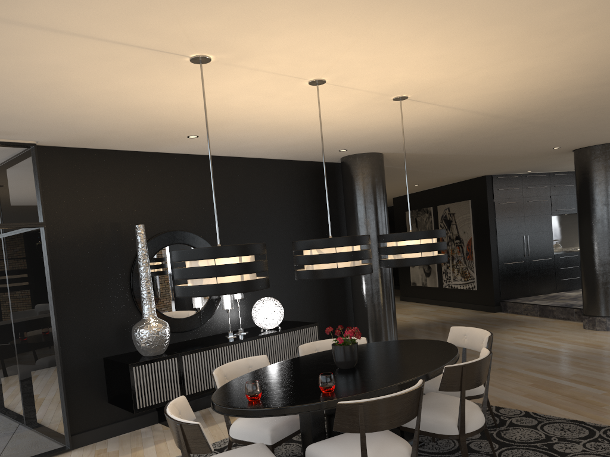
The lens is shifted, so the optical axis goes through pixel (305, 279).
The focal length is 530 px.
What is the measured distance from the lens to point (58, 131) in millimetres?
4236

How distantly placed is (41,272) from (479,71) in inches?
154

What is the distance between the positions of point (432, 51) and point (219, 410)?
2.48 metres

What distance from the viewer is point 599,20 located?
2.92 meters

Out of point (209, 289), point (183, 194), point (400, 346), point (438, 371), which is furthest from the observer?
point (183, 194)

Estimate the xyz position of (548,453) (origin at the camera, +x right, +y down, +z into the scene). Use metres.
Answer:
(1.73, 1.24, 3.74)

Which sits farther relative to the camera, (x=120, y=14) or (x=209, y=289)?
(x=209, y=289)

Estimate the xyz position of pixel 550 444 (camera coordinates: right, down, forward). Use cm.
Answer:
(182, 123, 390)

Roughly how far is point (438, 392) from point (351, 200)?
316 centimetres

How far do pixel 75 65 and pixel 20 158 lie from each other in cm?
202

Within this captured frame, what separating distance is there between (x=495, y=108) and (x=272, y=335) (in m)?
3.08

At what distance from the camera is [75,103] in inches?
140

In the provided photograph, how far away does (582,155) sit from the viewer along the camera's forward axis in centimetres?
779

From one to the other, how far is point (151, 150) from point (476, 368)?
12.3ft

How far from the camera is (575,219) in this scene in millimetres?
11983

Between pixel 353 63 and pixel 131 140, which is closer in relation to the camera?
pixel 353 63

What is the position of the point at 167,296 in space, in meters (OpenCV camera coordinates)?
(-1.41, 0.18, 5.39)

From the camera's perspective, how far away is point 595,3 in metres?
2.68

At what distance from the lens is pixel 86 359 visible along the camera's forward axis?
15.9 ft

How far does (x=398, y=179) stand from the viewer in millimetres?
9733

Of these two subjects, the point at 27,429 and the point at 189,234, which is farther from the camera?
the point at 189,234

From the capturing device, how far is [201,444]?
2654 millimetres

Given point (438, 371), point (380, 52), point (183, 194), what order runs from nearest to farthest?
point (380, 52), point (438, 371), point (183, 194)
